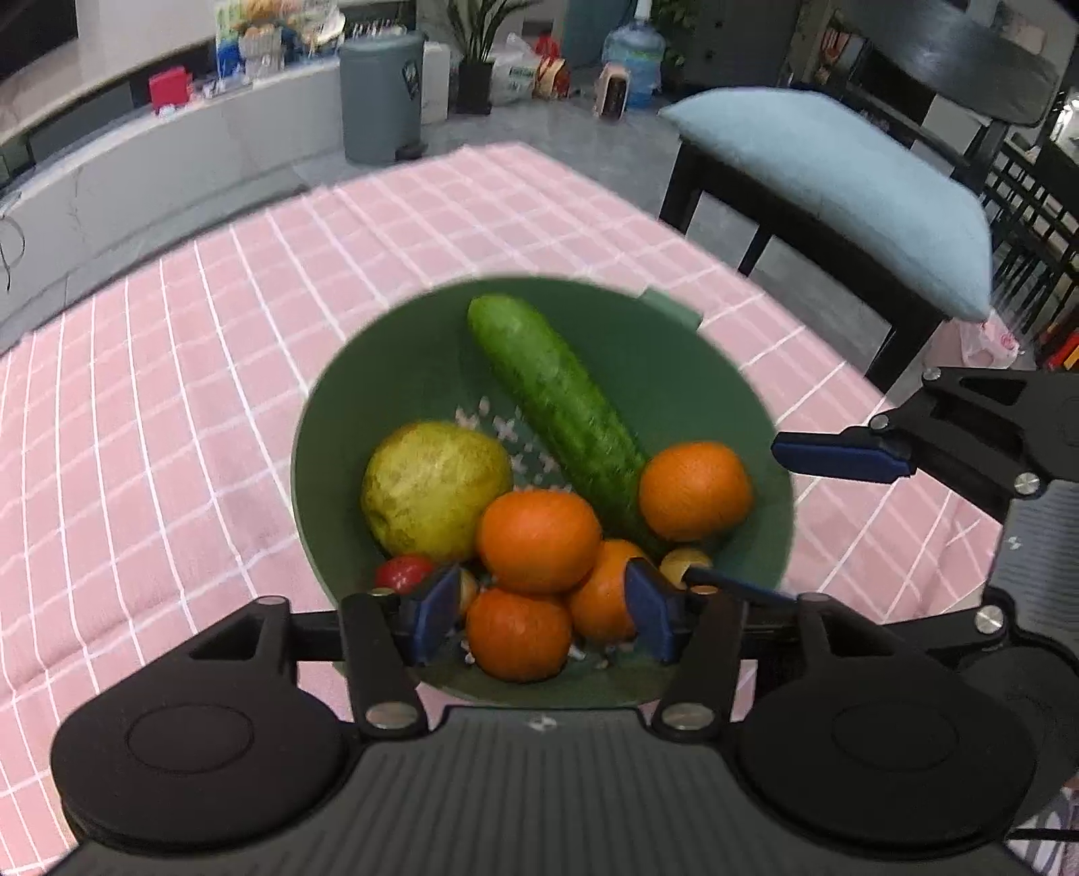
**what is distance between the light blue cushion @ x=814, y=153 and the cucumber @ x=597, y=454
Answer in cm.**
48.8

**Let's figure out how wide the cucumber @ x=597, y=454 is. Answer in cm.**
3.5

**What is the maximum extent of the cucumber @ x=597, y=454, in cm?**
14.2

